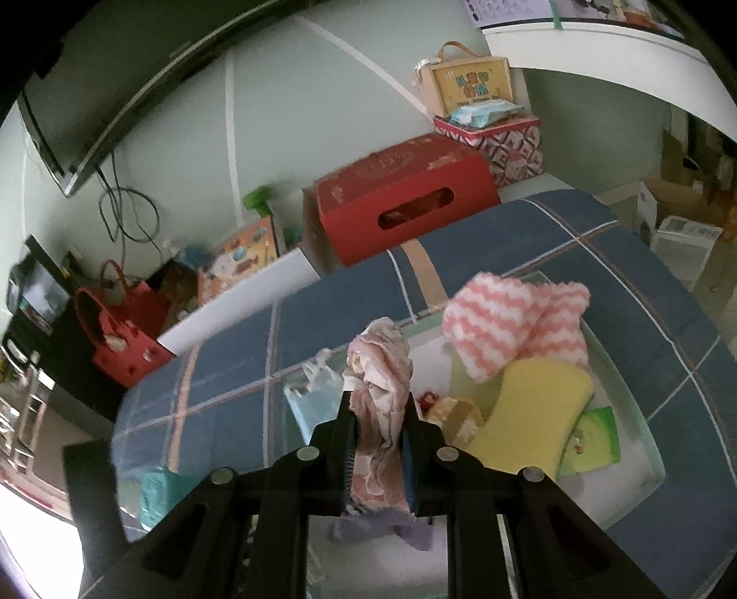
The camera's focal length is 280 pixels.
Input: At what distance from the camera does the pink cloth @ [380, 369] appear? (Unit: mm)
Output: 104 mm
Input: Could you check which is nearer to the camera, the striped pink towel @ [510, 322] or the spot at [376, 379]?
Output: The spot at [376, 379]
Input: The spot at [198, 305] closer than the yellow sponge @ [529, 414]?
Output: No
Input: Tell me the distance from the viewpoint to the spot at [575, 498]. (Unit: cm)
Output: 14.4 cm
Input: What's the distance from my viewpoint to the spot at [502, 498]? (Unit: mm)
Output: 61 mm
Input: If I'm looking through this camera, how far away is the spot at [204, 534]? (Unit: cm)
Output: 4.2 cm
